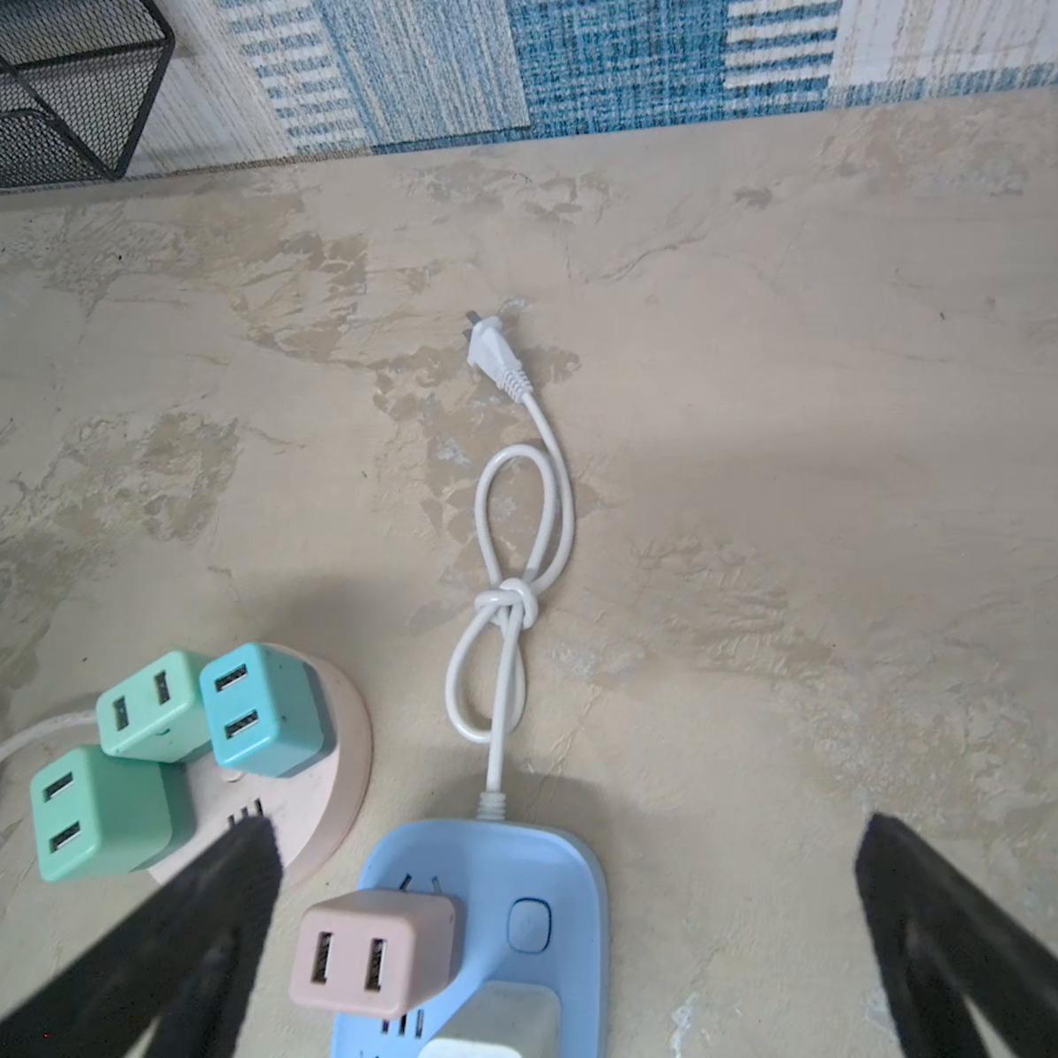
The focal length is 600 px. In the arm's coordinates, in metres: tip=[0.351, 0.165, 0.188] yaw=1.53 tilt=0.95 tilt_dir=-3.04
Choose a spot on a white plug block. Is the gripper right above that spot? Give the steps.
White plug block: at (505, 1023)
Going straight down, the gripper lands at: (645, 848)
Gap right in the image ≈ -0.038 m
Gap up in the image ≈ -0.042 m
Image right, in the arm's axes = (cos(yaw), sin(yaw)) = (cos(1.53), sin(1.53)) = (0.041, 0.999)
Image up, in the arm's axes = (-sin(yaw), cos(yaw)) = (-0.999, 0.041)
Move = gap right × image right + gap up × image up = -0.038 × (0.041, 0.999) + (-0.042) × (-0.999, 0.041) = (0.040, -0.040) m
Target = tip + move = (0.351, 0.165) + (0.040, -0.040) = (0.391, 0.125) m
Length of the move = √(0.040² + (-0.040)²) = 0.057 m
Lined up (within 0.02 m)? 0.057 ≥ 0.02, so no
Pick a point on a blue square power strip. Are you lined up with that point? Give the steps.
Blue square power strip: at (523, 875)
Going straight down, the gripper lands at: (645, 848)
Gap right in the image ≈ -0.044 m
Gap up in the image ≈ -0.008 m
Image right, in the arm's axes = (cos(yaw), sin(yaw)) = (cos(1.53), sin(1.53)) = (0.041, 0.999)
Image up, in the arm's axes = (-sin(yaw), cos(yaw)) = (-0.999, 0.041)
Move = gap right × image right + gap up × image up = -0.044 × (0.041, 0.999) + (-0.008) × (-0.999, 0.041) = (0.006, -0.044) m
Target = tip + move = (0.351, 0.165) + (0.006, -0.044) = (0.357, 0.121) m
Length of the move = √(0.006² + (-0.044)²) = 0.044 m
Lined up (within 0.02 m)? 0.044 ≥ 0.02, so no
